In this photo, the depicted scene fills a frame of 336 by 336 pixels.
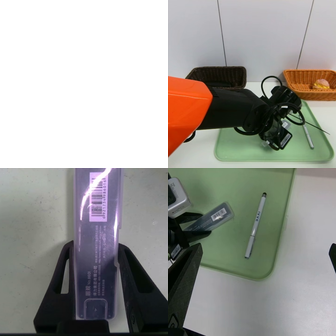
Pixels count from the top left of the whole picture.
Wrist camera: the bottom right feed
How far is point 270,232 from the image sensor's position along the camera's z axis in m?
0.340

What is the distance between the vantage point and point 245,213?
356mm

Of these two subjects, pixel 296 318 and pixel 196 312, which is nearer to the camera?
pixel 296 318

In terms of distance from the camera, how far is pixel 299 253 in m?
0.324

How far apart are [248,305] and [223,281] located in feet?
0.237

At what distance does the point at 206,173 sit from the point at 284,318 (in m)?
0.359

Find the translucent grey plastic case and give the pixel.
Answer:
(213, 218)

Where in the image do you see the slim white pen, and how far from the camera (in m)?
(254, 224), 0.342 m

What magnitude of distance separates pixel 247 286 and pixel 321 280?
14.2 centimetres

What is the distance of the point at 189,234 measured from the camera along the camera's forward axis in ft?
1.066

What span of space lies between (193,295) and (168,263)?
100mm

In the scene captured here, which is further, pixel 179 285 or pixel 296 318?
pixel 296 318

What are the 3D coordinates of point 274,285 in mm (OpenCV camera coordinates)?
(44, 67, 328)

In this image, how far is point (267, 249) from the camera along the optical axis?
338 mm

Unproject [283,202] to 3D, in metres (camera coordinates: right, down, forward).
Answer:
(0.062, -0.099, 0.340)

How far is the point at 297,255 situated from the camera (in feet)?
1.063

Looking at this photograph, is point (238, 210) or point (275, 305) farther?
point (238, 210)

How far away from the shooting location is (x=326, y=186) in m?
0.325

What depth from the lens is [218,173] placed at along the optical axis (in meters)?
0.380
